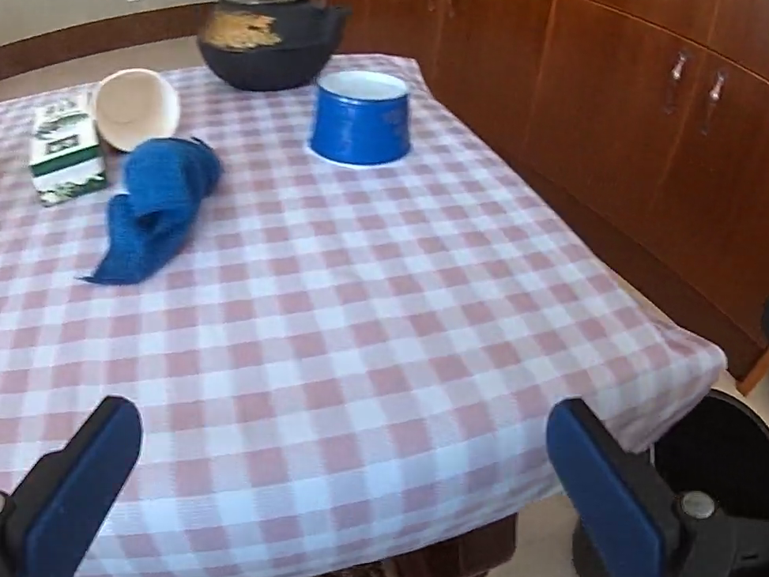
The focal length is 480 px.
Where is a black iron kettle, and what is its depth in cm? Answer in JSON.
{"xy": [266, 37], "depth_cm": 41.2}
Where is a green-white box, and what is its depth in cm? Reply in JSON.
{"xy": [65, 152], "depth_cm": 29.2}
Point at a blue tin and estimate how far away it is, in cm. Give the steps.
Pixel: (361, 120)
Edge pixels: (313, 118), (409, 118)
Apparent size = 409 - 313 = 96 px
Physical size ~ 7.1 cm
Depth = focal length * physical size / apparent size = 480 * 7.1 / 96 = 35.5 cm
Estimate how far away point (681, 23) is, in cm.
65.6
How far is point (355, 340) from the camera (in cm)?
22.4
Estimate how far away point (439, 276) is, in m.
0.26
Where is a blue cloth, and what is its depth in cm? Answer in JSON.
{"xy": [160, 207], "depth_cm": 24.8}
